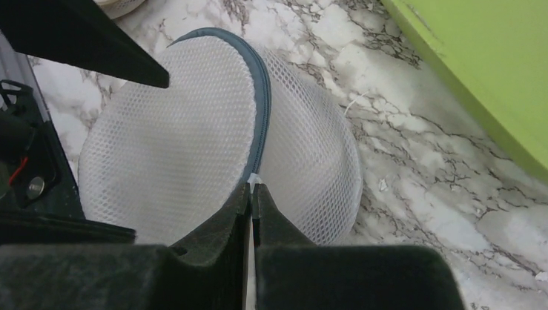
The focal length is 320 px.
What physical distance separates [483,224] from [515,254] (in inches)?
1.07

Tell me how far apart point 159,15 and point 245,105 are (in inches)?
13.87

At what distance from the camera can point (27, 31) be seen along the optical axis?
0.135m

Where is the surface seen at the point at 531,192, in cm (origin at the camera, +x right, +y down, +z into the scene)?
(19.4, 2.8, 24.4)

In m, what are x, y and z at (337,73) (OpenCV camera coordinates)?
(0.065, -0.083, 0.327)

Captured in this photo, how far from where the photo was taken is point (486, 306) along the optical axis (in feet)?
0.765

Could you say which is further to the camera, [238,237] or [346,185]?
[346,185]

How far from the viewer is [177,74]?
20.3cm

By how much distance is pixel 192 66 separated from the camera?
0.200 m

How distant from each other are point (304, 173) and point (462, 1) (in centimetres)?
25.0

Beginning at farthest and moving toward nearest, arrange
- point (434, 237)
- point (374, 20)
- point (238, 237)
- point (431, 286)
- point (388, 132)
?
point (374, 20)
point (388, 132)
point (434, 237)
point (238, 237)
point (431, 286)

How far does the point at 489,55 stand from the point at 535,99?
5.3cm

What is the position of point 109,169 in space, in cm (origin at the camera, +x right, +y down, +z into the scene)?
(-11.1, 1.0, 21.4)

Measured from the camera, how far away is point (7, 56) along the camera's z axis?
1.812ft

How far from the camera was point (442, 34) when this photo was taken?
0.300 metres

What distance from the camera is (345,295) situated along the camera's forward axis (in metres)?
0.031

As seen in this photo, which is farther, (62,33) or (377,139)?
(377,139)

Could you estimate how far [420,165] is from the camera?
27.6 cm

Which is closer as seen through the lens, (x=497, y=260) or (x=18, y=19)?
(x=18, y=19)

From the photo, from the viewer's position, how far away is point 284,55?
0.356 meters

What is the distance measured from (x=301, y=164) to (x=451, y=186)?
14.8 centimetres

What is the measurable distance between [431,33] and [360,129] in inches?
4.14

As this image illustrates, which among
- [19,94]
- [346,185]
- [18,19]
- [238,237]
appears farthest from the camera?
[19,94]
